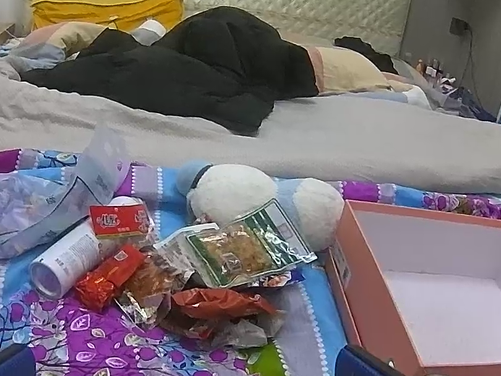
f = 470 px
(1) Shove the green packet at <261, 245> away from the white bottle at <68, 258>: does it go right or left in this picture? Return JSON.
Solution: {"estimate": "right"}
(2) Scanning this image right to left, as in Arabic, would you reach the white bottle at <68, 258> after or before the centre? Return JSON.
Solution: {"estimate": "after"}
